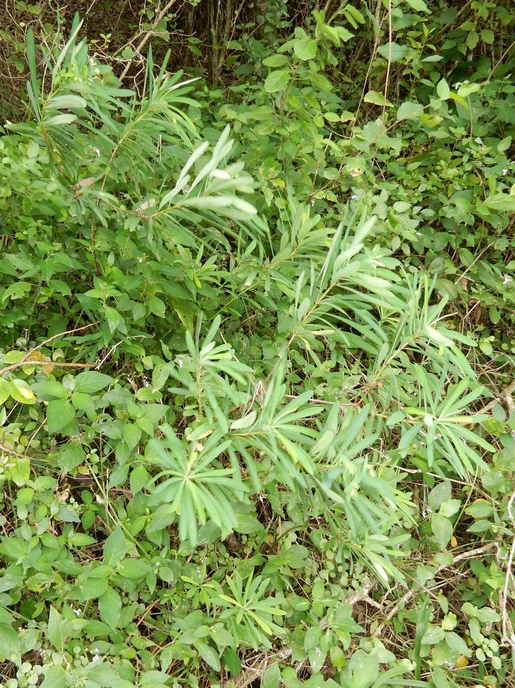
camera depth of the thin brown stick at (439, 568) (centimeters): 99
